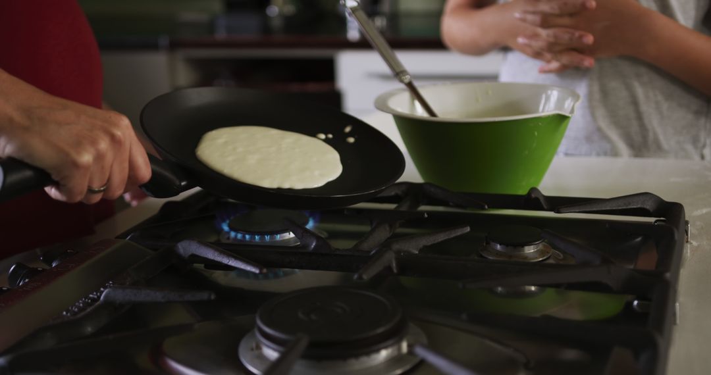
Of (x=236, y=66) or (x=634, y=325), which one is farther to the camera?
(x=236, y=66)

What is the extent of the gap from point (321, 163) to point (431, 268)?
0.23m

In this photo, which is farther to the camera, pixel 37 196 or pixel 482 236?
pixel 37 196

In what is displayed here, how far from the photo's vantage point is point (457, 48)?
3.99 ft

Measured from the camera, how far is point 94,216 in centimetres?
85

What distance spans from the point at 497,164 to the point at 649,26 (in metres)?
0.37

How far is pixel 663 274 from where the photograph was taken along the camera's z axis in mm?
460

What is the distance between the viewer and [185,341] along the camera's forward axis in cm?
42

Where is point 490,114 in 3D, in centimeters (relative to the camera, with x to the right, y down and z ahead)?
(16, -9, 86)

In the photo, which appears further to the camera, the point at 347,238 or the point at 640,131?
the point at 640,131

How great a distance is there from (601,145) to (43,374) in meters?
0.89

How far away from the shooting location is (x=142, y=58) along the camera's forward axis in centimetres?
225

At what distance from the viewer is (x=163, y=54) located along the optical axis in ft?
7.34

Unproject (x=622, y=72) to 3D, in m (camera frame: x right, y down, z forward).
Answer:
(0.39, -0.17, 1.05)

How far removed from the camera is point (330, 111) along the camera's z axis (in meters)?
0.80

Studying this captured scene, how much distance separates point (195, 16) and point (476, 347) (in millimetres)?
2588

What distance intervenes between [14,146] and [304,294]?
222 millimetres

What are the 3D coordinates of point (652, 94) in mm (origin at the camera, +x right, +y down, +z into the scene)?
(435, -137, 1045)

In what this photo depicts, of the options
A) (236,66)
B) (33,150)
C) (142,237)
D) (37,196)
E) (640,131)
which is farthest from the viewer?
(236,66)

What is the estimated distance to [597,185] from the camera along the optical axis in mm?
833

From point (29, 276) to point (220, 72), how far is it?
75.9 inches

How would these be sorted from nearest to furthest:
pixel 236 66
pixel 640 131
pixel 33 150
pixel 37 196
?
pixel 33 150
pixel 37 196
pixel 640 131
pixel 236 66

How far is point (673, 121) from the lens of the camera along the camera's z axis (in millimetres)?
1054
